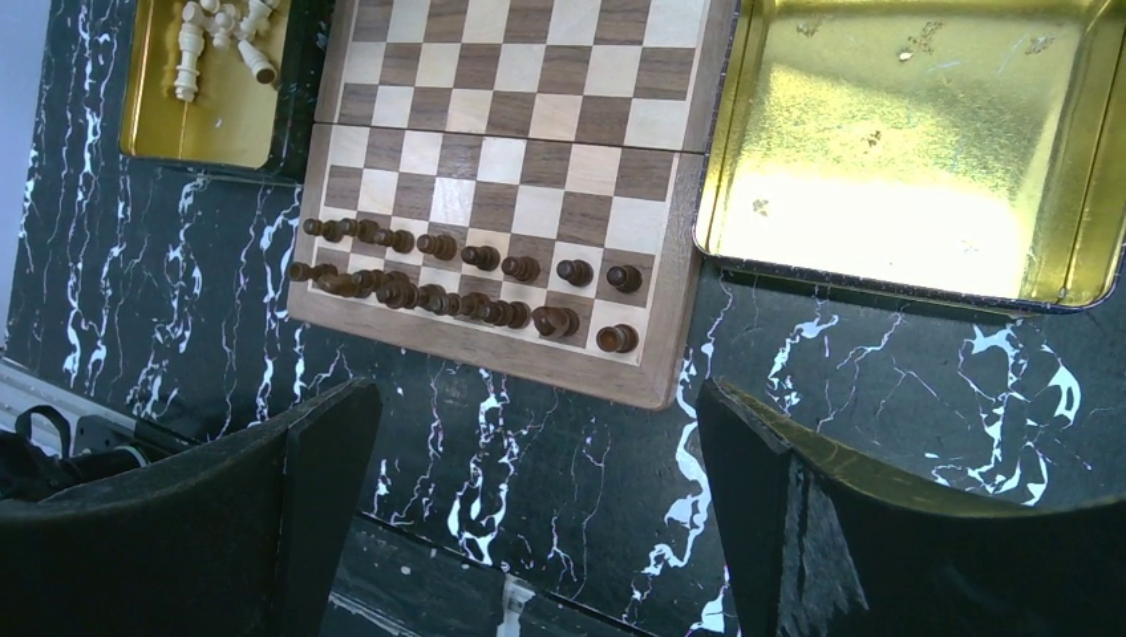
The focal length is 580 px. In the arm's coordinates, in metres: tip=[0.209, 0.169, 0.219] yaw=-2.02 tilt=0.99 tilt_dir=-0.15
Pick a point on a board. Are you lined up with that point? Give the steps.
Board: at (557, 191)
Spot straight below the gripper: (681, 371)
Gap right in the picture ≈ -0.070 m
Gap up in the picture ≈ 0.106 m
Picture right, in the arm's axes = (cos(yaw), sin(yaw)) = (cos(-2.02), sin(-2.02)) = (-0.434, -0.901)
Picture up, in the arm's axes = (-sin(yaw), cos(yaw)) = (0.901, -0.434)
Move = gap right × picture right + gap up × picture up = -0.070 × (-0.434, -0.901) + 0.106 × (0.901, -0.434) = (0.126, 0.017) m
New position = tip + move = (0.209, 0.169) + (0.126, 0.017) = (0.335, 0.186) m
Distance to move = √(0.126² + 0.017²) = 0.127 m
Lined up (within 0.02 m)? 0.127 ≥ 0.02, so no
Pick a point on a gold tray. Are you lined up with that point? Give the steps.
Gold tray: at (916, 169)
Spot straight below the gripper: (681, 371)
Gap right in the picture ≈ 0.120 m
Gap up in the picture ≈ 0.103 m
Picture right, in the arm's axes = (cos(yaw), sin(yaw)) = (cos(-2.02), sin(-2.02)) = (-0.434, -0.901)
Picture up, in the arm's axes = (-sin(yaw), cos(yaw)) = (0.901, -0.434)
Move = gap right × picture right + gap up × picture up = 0.120 × (-0.434, -0.901) + 0.103 × (0.901, -0.434) = (0.041, -0.153) m
New position = tip + move = (0.209, 0.169) + (0.041, -0.153) = (0.250, 0.016) m
Distance to move = √(0.041² + (-0.153)²) = 0.158 m
Lined up (within 0.02 m)? 0.158 ≥ 0.02, so no
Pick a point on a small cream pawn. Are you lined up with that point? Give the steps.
Small cream pawn: at (255, 60)
Spot straight below the gripper: (681, 371)
Gap right in the picture ≈ -0.329 m
Gap up in the picture ≈ 0.242 m
Picture right, in the arm's axes = (cos(yaw), sin(yaw)) = (cos(-2.02), sin(-2.02)) = (-0.434, -0.901)
Picture up, in the arm's axes = (-sin(yaw), cos(yaw)) = (0.901, -0.434)
Move = gap right × picture right + gap up × picture up = -0.329 × (-0.434, -0.901) + 0.242 × (0.901, -0.434) = (0.361, 0.191) m
New position = tip + move = (0.209, 0.169) + (0.361, 0.191) = (0.570, 0.360) m
Distance to move = √(0.361² + 0.191²) = 0.408 m
Lined up (within 0.02 m)? 0.408 ≥ 0.02, so no
